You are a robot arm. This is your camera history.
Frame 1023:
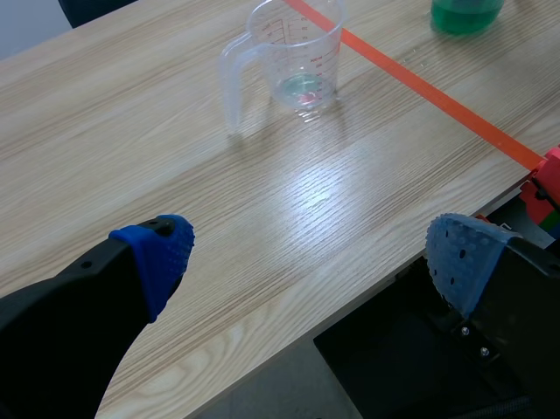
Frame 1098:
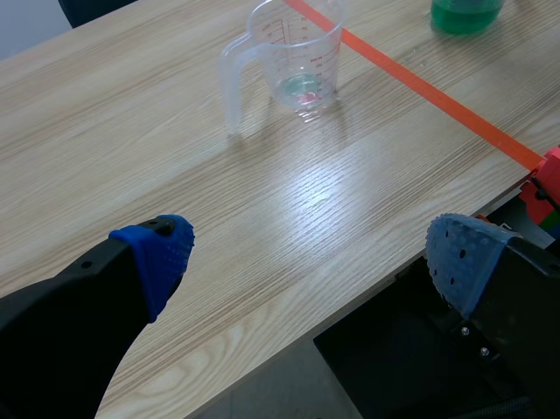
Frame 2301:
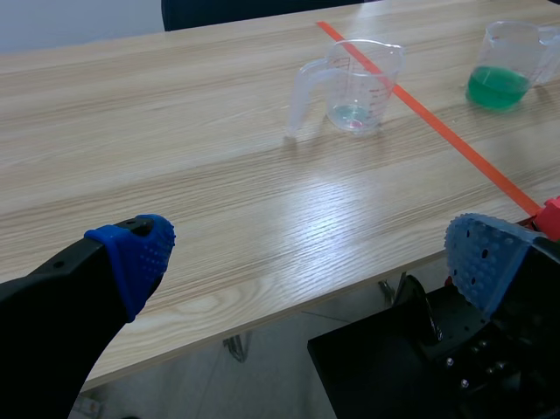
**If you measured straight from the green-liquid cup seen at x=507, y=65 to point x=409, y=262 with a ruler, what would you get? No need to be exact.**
12 in.

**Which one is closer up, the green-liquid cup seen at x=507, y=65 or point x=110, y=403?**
The green-liquid cup seen at x=507, y=65.

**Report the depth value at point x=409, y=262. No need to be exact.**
13 in.

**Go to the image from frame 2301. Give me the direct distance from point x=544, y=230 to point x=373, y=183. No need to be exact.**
7 in.

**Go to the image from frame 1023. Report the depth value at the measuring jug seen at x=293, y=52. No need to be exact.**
12 in.

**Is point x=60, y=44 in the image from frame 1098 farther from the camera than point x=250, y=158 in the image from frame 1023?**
Yes.

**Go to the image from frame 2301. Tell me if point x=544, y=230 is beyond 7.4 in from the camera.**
Yes.

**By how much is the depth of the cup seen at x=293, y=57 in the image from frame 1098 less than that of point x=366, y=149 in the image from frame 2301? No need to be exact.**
5 in.

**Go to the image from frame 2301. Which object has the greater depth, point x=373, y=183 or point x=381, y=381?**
Point x=381, y=381.

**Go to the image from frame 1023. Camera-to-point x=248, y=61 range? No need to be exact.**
12 in.

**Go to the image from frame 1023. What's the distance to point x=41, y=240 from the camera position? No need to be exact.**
13 in.

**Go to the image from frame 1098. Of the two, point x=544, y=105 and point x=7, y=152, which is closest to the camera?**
Point x=544, y=105.

